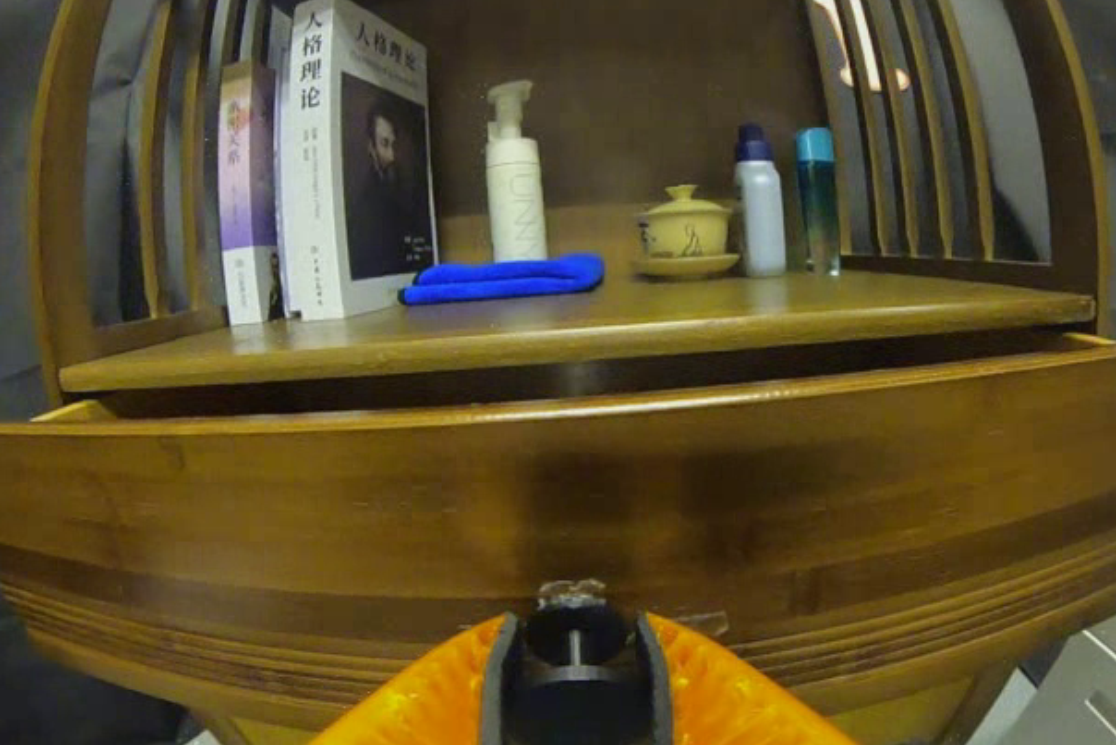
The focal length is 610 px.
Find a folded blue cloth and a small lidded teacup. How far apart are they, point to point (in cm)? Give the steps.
Folded blue cloth: at (505, 280), depth ≈ 40.8 cm
Small lidded teacup: at (684, 230), depth ≈ 42.1 cm
Offset across the image ≈ 13.5 cm
Depth offset = 42.1 − 40.8 = 1.3 cm
Straight-line distance = √(offset across the image² + depth offset²) = √(13.5² + 1.3²) = 13.6 cm
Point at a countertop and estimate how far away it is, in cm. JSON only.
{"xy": [560, 341], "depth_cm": 22.0}
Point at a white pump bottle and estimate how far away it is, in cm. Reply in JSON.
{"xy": [514, 174], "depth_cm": 43.1}
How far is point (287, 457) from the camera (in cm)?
14.0
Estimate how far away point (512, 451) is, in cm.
13.7
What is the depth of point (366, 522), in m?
0.143
